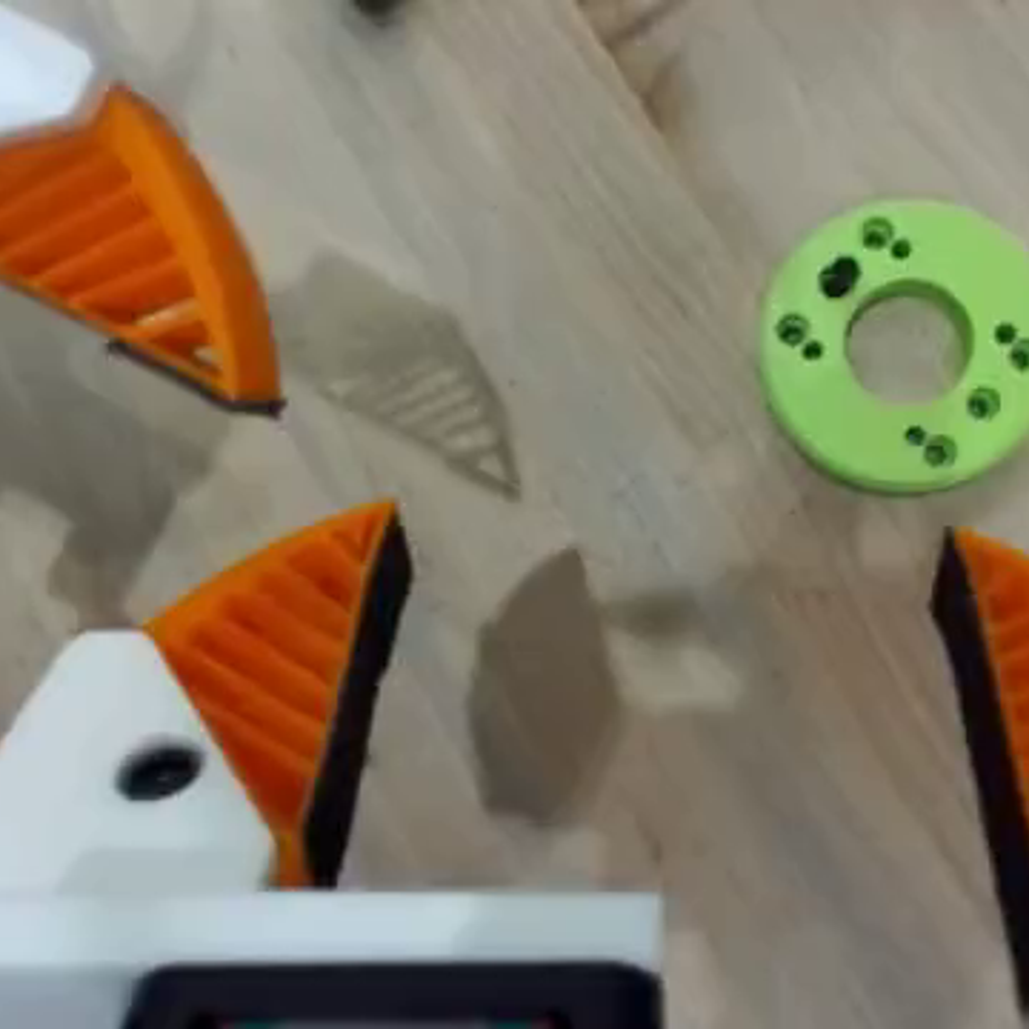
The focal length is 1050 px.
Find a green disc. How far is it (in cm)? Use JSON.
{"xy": [910, 247], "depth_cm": 31.8}
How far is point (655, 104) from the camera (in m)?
0.350
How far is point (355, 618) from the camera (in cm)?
18.1
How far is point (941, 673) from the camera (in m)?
0.322
